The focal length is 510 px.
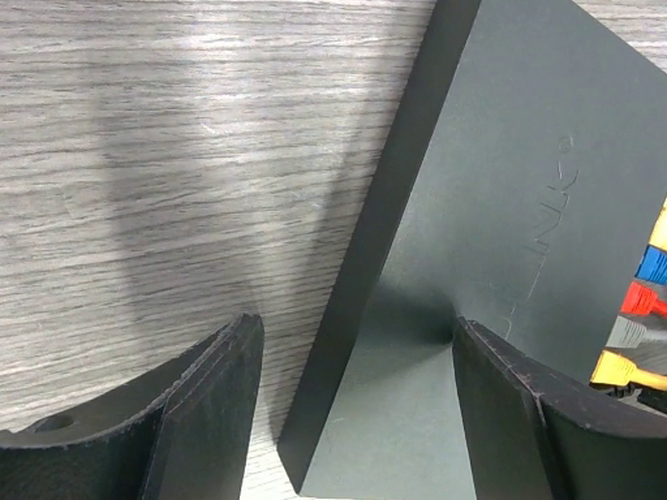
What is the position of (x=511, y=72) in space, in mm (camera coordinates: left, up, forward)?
(-48, 48, 137)

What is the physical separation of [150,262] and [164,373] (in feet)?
0.155

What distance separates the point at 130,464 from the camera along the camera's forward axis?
0.068 m

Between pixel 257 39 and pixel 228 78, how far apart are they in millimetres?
13

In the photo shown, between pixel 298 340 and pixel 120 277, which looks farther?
pixel 298 340

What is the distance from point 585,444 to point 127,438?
2.30 inches

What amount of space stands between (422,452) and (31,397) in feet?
0.364

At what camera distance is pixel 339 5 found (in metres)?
0.142

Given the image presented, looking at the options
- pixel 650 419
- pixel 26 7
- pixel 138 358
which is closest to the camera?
pixel 650 419

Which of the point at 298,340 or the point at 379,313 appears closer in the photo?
the point at 379,313

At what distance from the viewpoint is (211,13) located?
0.433 feet

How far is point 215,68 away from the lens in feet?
0.442

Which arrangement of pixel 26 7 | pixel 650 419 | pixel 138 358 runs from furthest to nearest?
pixel 138 358
pixel 26 7
pixel 650 419

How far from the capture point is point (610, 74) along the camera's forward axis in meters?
0.149

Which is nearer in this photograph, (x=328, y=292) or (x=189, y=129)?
(x=189, y=129)

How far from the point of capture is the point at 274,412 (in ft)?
0.535

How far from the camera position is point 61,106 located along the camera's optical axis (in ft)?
0.410

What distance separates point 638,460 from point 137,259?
0.123 meters

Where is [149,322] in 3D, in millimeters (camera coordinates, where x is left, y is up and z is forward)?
(50, -20, 143)

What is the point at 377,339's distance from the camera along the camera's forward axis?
140 mm

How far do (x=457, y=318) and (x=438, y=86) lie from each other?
6.3 cm

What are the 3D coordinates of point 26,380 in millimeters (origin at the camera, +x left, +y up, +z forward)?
(79, -34, 135)

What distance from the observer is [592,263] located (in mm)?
164
